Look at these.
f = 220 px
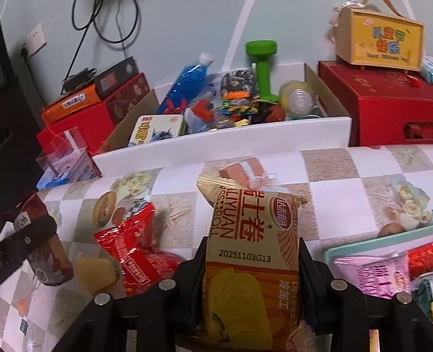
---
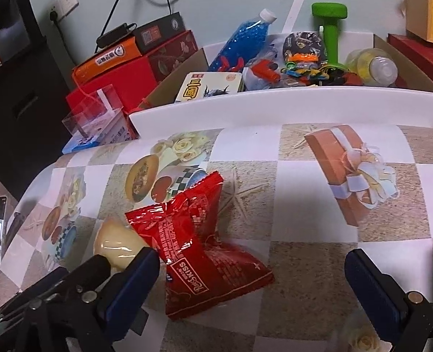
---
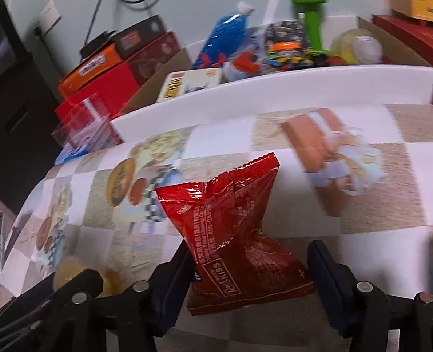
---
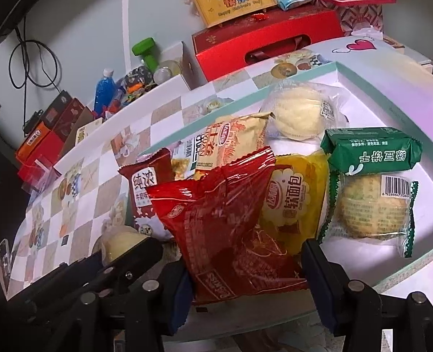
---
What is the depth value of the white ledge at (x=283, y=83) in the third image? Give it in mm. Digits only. 193
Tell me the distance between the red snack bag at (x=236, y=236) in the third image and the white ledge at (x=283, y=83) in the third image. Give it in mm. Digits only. 159
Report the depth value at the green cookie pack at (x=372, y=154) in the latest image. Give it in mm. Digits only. 125
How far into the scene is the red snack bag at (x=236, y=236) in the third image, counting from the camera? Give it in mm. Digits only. 97
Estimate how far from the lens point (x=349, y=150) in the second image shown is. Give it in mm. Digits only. 162
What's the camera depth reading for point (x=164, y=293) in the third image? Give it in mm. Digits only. 75
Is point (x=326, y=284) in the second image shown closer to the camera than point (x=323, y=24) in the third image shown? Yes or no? yes
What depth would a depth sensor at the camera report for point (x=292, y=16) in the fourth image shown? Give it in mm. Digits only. 381
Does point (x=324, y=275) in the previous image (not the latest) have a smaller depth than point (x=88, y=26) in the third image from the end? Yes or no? yes
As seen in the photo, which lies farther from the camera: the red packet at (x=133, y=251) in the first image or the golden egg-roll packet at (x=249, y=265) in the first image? red packet
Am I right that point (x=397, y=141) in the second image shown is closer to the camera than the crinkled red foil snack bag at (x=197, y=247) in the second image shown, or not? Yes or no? no
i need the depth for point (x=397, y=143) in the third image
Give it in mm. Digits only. 125
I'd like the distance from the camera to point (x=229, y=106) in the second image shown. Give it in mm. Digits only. 236
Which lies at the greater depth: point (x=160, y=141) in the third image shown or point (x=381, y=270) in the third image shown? point (x=160, y=141) in the third image shown
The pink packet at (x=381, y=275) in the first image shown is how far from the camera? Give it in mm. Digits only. 109
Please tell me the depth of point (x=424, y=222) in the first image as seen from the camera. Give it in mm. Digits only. 152
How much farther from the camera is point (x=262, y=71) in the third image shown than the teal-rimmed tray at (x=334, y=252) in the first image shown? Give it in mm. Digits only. 171
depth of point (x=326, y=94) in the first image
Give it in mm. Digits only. 343
